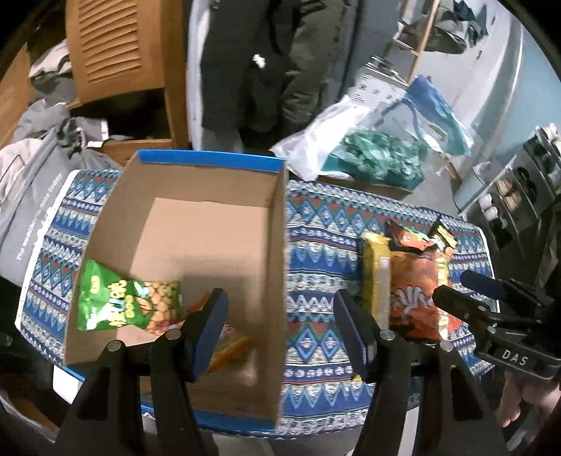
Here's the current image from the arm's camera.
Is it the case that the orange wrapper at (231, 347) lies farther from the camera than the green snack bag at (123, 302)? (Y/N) Y
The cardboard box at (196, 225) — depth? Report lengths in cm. roughly 33.0 centimetres
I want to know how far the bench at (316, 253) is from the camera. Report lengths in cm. roughly 31.9 centimetres
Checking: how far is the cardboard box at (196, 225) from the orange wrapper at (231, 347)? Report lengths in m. roughly 0.198 metres
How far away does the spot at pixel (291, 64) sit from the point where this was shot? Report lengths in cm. roughly 36.7 centimetres
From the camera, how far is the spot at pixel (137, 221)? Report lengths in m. roughly 0.288 metres
